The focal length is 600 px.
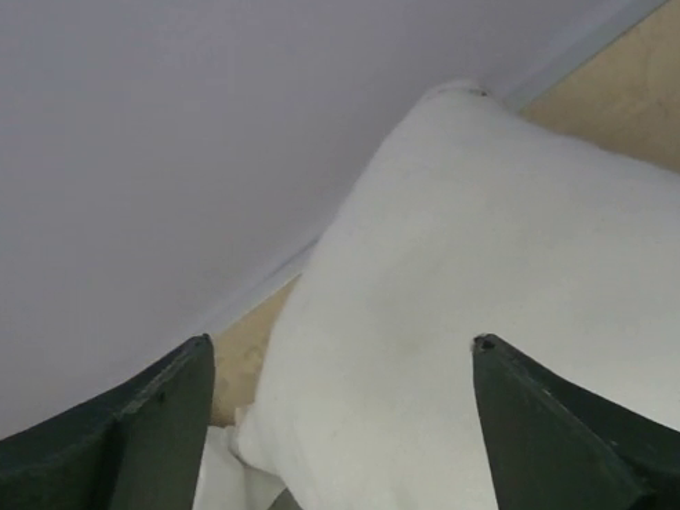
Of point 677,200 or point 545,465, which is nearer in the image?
point 545,465

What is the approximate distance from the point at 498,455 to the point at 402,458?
167mm

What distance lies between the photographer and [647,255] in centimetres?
25.9

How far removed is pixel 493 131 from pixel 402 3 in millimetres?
169

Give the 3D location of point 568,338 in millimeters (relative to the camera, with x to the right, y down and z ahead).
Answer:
(98, 36, 254)

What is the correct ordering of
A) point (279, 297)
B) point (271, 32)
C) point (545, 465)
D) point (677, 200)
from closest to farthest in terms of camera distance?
point (545, 465) < point (677, 200) < point (271, 32) < point (279, 297)

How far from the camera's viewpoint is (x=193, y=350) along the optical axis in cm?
13.2

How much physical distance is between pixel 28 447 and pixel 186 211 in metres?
0.487

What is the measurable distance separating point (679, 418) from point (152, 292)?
513mm

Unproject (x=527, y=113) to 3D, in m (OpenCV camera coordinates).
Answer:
(0.171, -0.129, 0.542)

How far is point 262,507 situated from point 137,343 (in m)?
0.301

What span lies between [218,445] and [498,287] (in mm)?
285

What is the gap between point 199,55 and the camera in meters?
0.446

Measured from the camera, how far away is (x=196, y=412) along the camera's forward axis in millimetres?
130

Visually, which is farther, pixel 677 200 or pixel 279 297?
pixel 279 297

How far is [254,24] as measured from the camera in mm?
441

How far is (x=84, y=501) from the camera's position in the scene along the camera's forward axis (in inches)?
3.01

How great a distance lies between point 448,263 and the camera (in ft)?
1.010

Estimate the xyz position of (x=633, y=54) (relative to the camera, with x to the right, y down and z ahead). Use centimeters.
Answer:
(25.2, -17.2, 50.4)

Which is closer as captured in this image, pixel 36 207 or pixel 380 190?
pixel 380 190

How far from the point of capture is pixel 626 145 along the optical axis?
47.6 cm

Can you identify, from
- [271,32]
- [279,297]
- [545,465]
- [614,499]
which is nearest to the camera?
[614,499]

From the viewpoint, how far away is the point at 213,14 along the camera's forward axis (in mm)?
427
